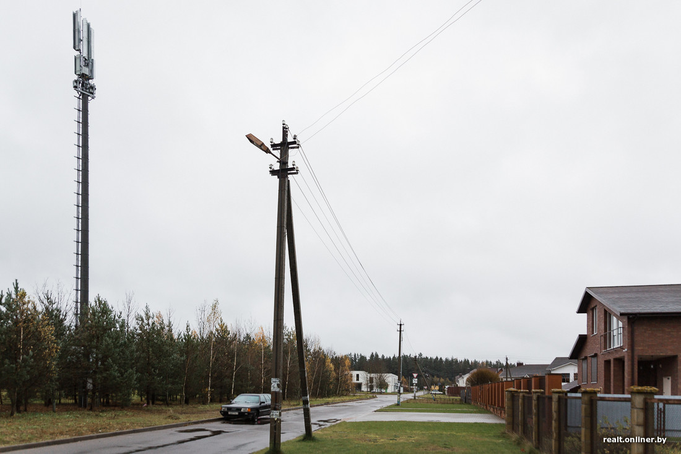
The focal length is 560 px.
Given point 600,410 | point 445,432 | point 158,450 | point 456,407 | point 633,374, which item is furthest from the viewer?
point 456,407

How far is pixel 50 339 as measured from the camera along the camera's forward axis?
80.3 feet

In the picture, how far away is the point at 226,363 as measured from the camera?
4366 centimetres

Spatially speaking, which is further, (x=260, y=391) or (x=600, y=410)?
(x=260, y=391)

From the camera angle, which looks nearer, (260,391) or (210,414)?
(210,414)

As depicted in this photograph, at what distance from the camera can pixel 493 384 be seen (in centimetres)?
3872

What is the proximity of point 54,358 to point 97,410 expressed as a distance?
469cm

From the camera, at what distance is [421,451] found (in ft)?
48.3

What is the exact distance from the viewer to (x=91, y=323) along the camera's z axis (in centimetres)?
2922

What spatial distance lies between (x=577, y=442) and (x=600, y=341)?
22046 millimetres

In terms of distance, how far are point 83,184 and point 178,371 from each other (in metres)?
15.4

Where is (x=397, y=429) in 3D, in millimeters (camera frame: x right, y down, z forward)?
(2199, 7860, 21797)

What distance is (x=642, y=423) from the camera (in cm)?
854

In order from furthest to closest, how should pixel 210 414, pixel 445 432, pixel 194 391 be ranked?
pixel 194 391 → pixel 210 414 → pixel 445 432

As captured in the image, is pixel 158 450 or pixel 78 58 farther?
pixel 78 58

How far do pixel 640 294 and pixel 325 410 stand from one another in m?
21.8

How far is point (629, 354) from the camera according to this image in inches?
1005

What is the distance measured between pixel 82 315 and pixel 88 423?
40.2ft

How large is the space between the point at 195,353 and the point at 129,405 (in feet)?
20.9

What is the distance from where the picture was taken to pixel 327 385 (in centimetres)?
7331

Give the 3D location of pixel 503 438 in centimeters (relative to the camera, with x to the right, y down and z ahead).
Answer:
(549, 715, 1897)

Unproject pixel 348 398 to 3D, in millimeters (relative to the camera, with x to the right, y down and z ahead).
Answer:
(1050, 23272, 76188)

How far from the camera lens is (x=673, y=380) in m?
25.5
